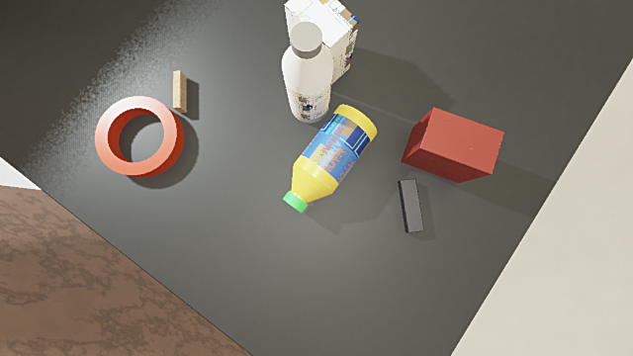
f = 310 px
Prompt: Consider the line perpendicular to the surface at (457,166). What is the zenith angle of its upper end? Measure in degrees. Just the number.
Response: 89

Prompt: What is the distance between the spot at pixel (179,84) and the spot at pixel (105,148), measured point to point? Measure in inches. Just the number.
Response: 5.1

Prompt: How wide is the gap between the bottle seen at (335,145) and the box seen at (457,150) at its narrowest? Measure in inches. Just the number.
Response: 1.9

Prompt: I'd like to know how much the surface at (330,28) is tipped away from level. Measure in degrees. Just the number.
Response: 0

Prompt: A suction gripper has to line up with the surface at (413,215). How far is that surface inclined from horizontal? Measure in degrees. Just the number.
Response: 0

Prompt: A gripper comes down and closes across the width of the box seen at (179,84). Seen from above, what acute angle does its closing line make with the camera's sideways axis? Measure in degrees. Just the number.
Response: 4

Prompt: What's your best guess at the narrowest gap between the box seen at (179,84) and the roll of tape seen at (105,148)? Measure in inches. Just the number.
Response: 0.2

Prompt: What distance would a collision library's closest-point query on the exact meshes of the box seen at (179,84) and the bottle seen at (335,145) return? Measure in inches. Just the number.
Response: 7.0

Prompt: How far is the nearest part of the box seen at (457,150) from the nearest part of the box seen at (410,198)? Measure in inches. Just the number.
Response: 0.7

